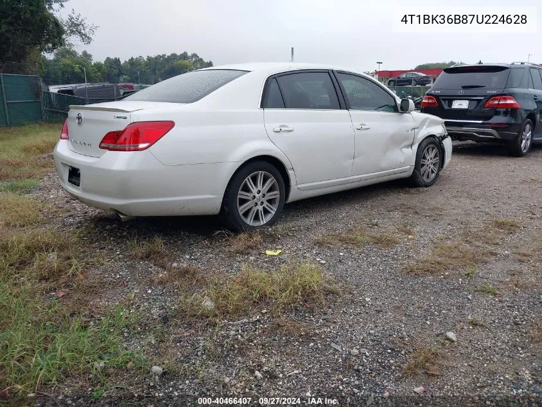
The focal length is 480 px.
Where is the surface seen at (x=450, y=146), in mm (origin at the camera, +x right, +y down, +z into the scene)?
(2534, -798, 6760)

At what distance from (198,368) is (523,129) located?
27.5 ft

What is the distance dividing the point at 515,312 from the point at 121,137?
3.01 meters

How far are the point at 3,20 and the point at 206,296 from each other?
19429mm

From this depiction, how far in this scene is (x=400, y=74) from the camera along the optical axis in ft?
131

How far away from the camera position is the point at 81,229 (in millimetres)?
4372

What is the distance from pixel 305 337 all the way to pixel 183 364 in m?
0.71

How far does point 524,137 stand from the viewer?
895 cm

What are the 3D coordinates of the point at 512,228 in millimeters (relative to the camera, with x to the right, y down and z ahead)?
(2360, 244, 4674)

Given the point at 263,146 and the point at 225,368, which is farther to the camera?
the point at 263,146

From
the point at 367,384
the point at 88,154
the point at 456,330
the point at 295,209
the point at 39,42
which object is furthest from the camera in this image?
the point at 39,42

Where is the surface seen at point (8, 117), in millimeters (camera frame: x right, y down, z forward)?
(-8359, -2715, 15232)

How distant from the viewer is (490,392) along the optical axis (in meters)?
2.34

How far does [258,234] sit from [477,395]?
2.32 m

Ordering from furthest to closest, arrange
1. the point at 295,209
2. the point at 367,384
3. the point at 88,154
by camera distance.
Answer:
the point at 295,209 → the point at 88,154 → the point at 367,384

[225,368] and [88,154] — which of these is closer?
[225,368]

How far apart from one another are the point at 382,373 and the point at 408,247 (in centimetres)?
184

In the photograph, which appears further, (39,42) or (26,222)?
(39,42)

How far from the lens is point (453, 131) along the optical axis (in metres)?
8.69

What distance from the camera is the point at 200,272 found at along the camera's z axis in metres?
3.53

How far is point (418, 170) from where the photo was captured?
20.1ft

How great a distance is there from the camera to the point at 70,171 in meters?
4.07

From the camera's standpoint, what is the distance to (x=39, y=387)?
2.29m
